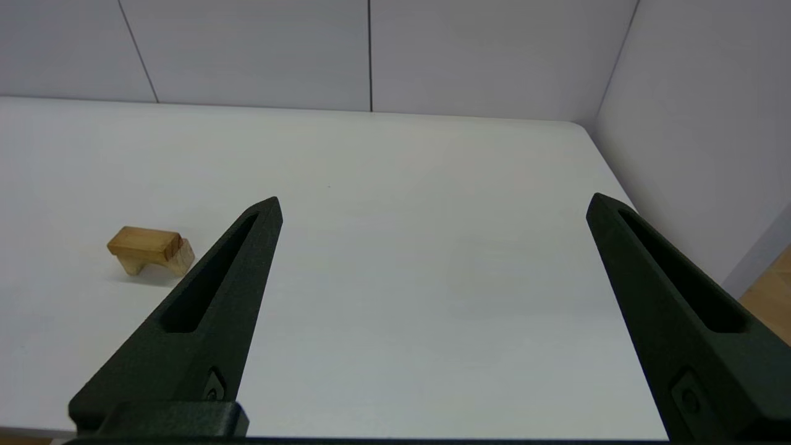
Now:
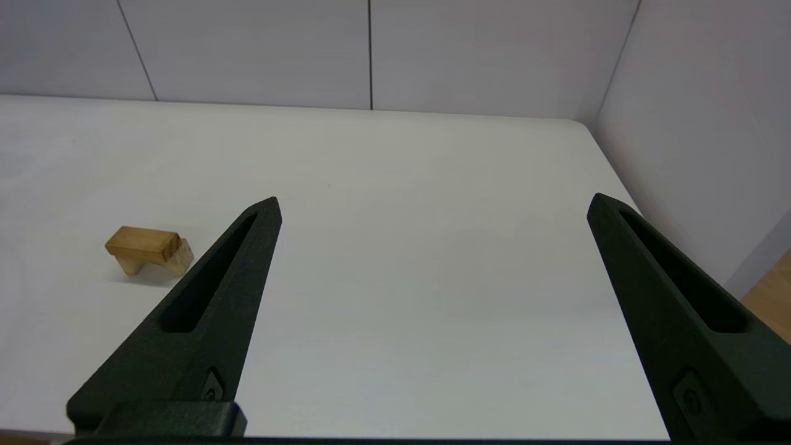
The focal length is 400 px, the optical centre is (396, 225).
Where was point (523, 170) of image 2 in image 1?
[522, 171]
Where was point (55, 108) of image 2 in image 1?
[55, 108]
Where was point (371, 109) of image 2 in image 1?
[370, 111]
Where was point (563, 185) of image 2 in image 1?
[562, 186]
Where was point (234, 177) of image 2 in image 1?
[234, 178]
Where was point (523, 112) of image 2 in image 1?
[522, 114]
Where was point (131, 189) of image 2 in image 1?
[131, 189]
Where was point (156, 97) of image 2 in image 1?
[156, 99]
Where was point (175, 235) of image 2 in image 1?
[177, 235]
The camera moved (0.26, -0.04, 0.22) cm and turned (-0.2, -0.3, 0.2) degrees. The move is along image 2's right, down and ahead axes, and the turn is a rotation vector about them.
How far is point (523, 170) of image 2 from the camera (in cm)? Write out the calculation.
Match in image 1: (522, 171)
Lens distortion: small
Corrected for the turn = (522, 171) rotated by (0.2, 0.3, -0.2) degrees = (524, 169)
Disparity in x = 524 − 523 = 1 px, too small to triangulate
Estimated depth ≈ 56.0 cm
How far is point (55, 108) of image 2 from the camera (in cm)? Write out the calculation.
Match in image 1: (55, 108)
Lens distortion: small
Corrected for the turn = (55, 108) rotated by (0.2, 0.3, -0.2) degrees = (58, 108)
Disparity in x = 58 − 55 = 3 px, too small to triangulate
Estimated depth ≈ 69.2 cm
